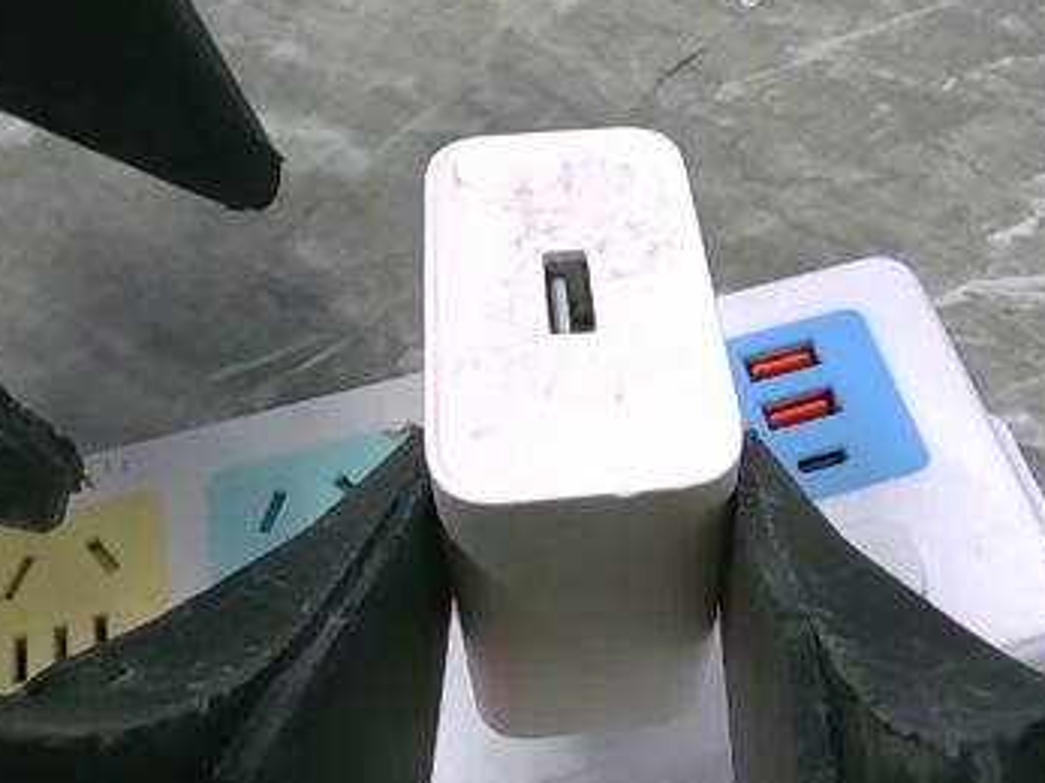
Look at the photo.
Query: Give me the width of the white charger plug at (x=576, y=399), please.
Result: My estimate is 1.2 in.
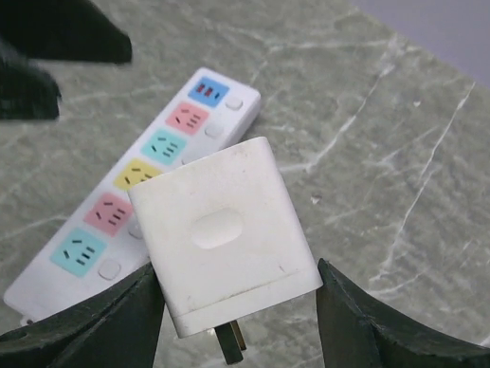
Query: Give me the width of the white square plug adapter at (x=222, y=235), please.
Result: My estimate is 2.0 in.
